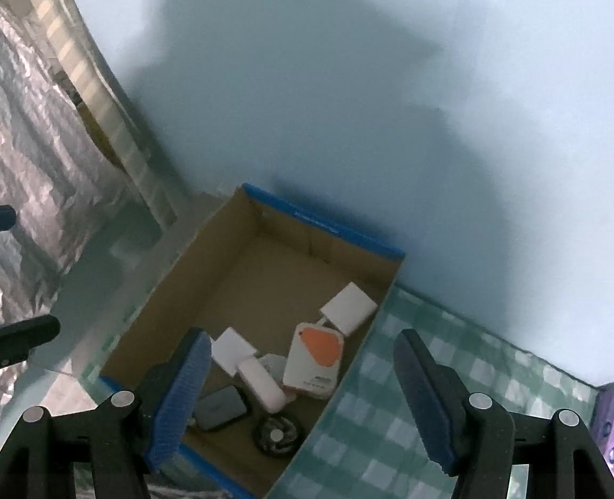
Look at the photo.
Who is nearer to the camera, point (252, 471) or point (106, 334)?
Point (252, 471).

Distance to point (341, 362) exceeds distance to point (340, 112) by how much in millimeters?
114 mm.

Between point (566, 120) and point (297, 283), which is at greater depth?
Point (297, 283).

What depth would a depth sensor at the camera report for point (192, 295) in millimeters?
420 mm.

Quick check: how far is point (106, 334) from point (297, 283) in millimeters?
315 mm.

